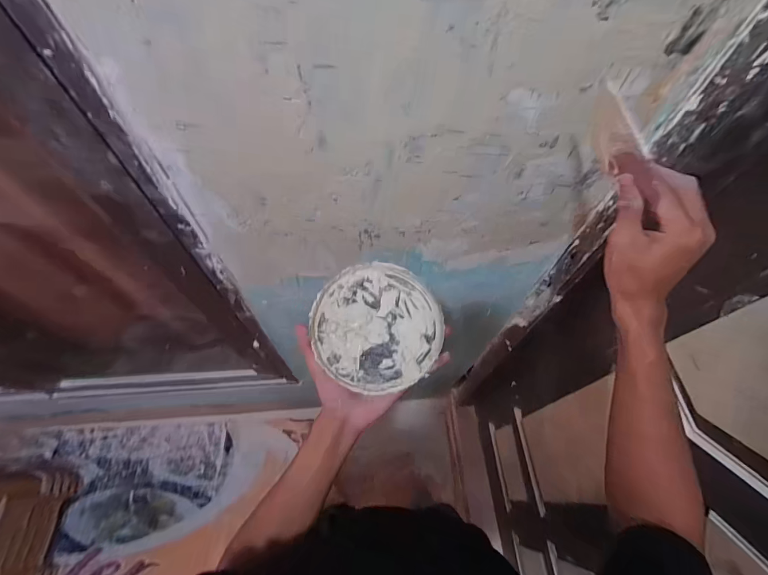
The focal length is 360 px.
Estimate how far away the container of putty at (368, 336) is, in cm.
41.5
